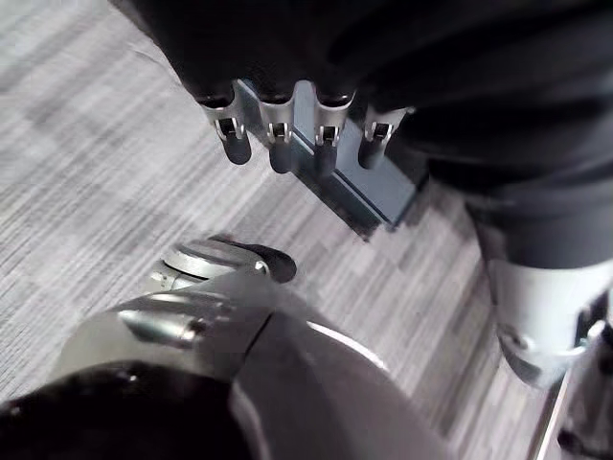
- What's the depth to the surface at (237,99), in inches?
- 4.6 in or so.
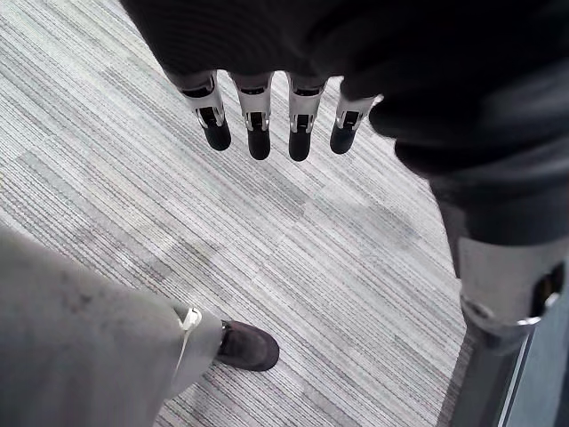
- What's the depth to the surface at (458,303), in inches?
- 24.0 in or so.
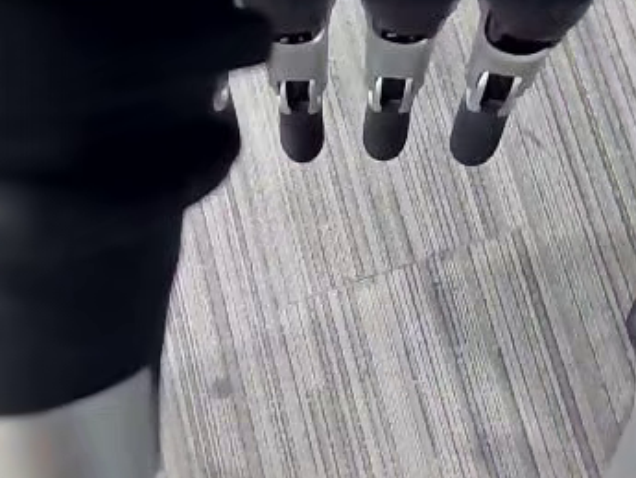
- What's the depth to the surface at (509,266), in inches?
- 21.9 in or so.
